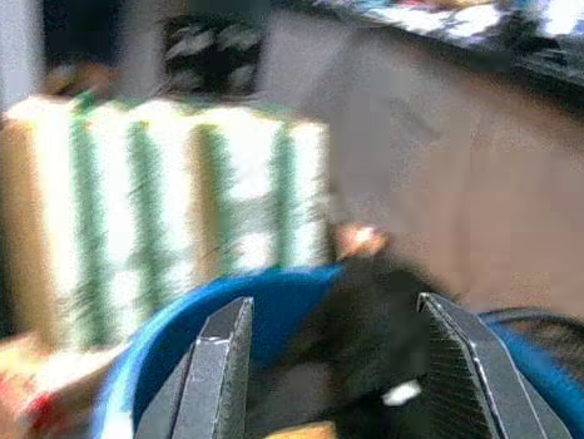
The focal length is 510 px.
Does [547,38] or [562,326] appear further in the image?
[547,38]

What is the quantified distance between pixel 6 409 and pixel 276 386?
18.7 cm

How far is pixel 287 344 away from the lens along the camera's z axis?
1.302 ft

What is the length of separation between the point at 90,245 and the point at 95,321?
52 mm

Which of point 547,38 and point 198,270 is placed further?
point 547,38

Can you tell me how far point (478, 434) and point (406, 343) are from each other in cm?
29.0

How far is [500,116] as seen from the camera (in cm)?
97.4

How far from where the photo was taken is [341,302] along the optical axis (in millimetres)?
373

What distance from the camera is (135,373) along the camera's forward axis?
27.2 cm

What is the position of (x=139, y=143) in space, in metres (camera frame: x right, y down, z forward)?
(-0.104, -0.052, 0.348)

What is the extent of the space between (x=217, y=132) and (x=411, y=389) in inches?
8.92

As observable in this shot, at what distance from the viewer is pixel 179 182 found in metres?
0.364

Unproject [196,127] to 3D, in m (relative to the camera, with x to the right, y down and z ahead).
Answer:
(-0.069, -0.066, 0.370)

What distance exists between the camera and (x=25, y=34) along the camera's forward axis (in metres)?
0.936

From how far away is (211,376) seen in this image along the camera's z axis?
0.253ft

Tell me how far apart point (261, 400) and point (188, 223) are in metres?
0.138

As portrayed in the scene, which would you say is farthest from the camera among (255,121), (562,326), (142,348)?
(562,326)

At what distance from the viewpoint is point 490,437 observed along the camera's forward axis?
0.230ft

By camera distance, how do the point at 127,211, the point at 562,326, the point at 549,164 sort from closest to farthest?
the point at 127,211, the point at 562,326, the point at 549,164

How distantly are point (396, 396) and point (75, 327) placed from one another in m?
0.218

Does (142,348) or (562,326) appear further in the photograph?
(562,326)

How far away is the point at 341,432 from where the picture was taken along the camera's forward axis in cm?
33.1

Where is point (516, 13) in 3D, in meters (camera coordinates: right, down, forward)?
(0.430, -0.394, 1.013)
